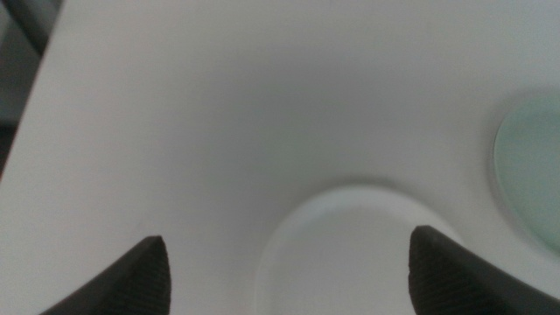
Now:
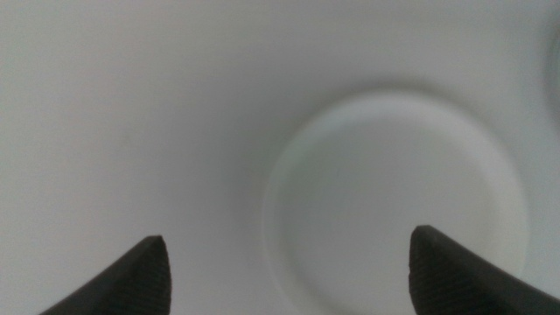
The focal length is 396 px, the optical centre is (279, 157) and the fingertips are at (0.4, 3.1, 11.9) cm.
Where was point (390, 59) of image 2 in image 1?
[360, 160]
